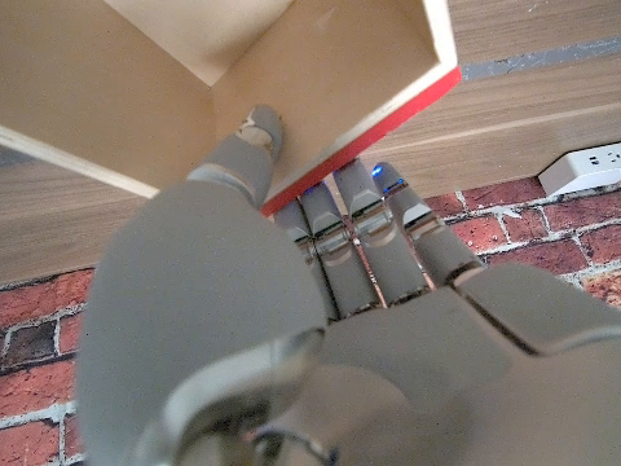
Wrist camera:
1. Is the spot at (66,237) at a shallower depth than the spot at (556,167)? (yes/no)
Yes
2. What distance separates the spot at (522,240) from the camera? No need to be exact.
504 millimetres
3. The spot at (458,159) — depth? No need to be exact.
430 millimetres
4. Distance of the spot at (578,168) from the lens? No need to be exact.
462 millimetres
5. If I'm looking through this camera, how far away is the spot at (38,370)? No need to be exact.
462 millimetres
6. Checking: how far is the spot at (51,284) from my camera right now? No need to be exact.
511 millimetres
